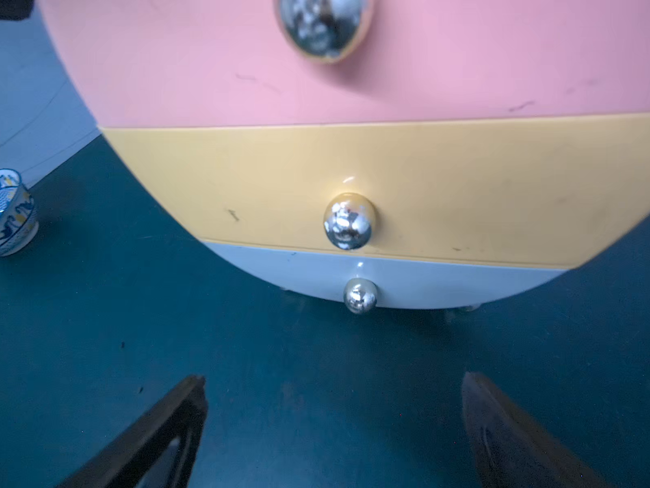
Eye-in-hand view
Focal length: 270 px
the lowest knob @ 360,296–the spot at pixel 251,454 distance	14.3 centimeters
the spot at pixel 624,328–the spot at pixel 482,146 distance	23.9 centimeters
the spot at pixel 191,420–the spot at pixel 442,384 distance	18.0 centimeters
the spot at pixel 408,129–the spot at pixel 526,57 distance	2.8 centimeters
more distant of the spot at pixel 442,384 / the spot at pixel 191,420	the spot at pixel 442,384
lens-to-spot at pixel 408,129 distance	7.5 centimeters
